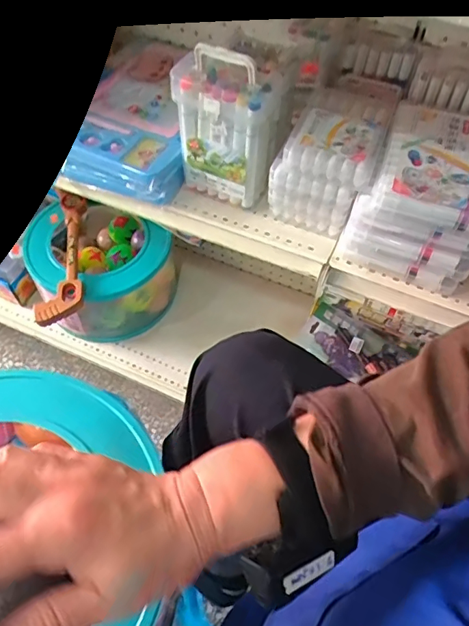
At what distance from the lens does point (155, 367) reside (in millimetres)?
1074

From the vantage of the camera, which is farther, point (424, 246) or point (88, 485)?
point (424, 246)

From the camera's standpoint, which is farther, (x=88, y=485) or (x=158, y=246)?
(x=158, y=246)

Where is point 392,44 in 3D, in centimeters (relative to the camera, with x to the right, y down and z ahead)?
(23.1, -39.2, 73.5)

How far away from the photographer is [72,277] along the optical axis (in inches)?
38.64

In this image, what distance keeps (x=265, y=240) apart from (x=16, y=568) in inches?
19.87

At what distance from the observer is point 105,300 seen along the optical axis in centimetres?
103.0

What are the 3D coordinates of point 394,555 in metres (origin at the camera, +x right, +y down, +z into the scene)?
(0.110, 0.166, 0.345)

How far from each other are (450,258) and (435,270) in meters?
0.03

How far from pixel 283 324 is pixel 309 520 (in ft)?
3.07

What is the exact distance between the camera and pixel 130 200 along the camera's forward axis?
27.86 inches

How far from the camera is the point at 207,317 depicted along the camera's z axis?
118.4 cm

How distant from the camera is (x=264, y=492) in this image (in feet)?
0.88

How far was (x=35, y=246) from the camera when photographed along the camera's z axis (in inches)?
41.35

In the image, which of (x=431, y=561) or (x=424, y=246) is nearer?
(x=431, y=561)

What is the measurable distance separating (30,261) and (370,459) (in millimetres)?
925

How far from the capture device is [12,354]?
126.4 cm

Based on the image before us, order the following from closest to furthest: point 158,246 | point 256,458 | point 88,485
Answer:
point 88,485, point 256,458, point 158,246

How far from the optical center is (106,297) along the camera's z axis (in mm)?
1028

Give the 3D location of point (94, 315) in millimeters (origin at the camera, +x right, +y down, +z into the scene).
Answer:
(-289, 5, 1034)

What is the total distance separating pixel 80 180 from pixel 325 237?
14.22 inches

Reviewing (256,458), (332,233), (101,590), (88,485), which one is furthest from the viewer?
(332,233)

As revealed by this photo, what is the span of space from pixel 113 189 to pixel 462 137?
462 mm
